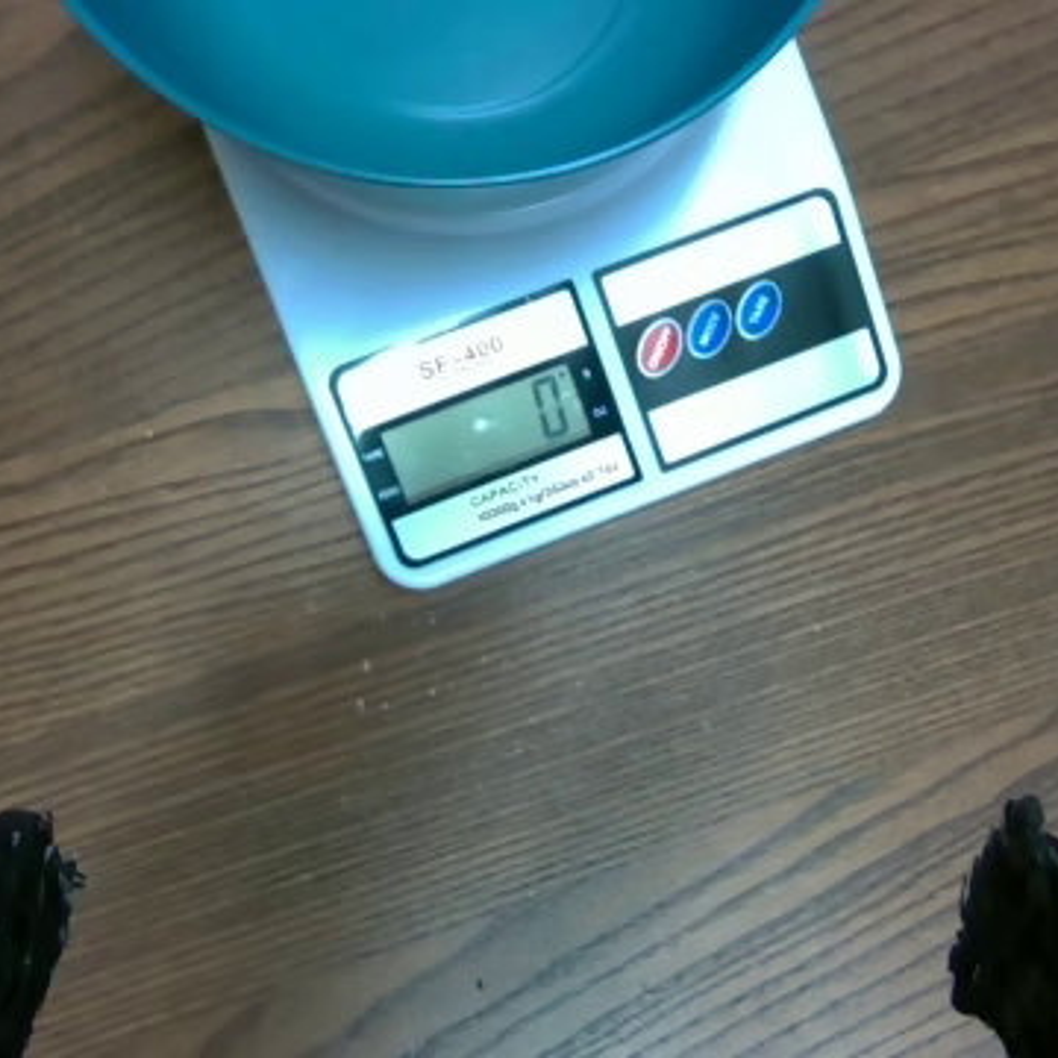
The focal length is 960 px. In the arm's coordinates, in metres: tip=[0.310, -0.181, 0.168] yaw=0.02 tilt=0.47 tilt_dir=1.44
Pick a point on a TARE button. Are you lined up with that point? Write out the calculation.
TARE button: at (759, 307)
Spot straight below the gripper: (483, 659)
Error right in the image ~ 0.072 m
Error up in the image ~ 0.096 m
Image right, in the arm's axes = (cos(yaw), sin(yaw)) = (cos(0.02), sin(0.02)) = (1.000, 0.020)
Image up, in the arm's axes = (-sin(yaw), cos(yaw)) = (-0.020, 1.000)
Move = error right * image right + error up * image up = 0.072 * (1.000, 0.020) + 0.096 * (-0.020, 1.000) = (0.070, 0.097) m
New position = tip + move = (0.310, -0.181) + (0.070, 0.097) = (0.380, -0.084) m
Distance to move = sqrt(0.070**2 + 0.097**2) = 0.120 m
Lined up (within 0.02 m)? 0.120 >= 0.02, so no
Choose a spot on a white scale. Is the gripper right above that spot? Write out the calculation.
White scale: at (577, 339)
Spot straight below the gripper: (483, 659)
Error right in the image ~ 0.023 m
Error up in the image ~ 0.086 m
Image right, in the arm's axes = (cos(yaw), sin(yaw)) = (cos(0.02), sin(0.02)) = (1.000, 0.020)
Image up, in the arm's axes = (-sin(yaw), cos(yaw)) = (-0.020, 1.000)
Move = error right * image right + error up * image up = 0.023 * (1.000, 0.020) + 0.086 * (-0.020, 1.000) = (0.021, 0.086) m
New position = tip + move = (0.310, -0.181) + (0.021, 0.086) = (0.331, -0.095) m
Distance to move = sqrt(0.021**2 + 0.086**2) = 0.089 m
Lined up (within 0.02 m)? 0.089 >= 0.02, so no
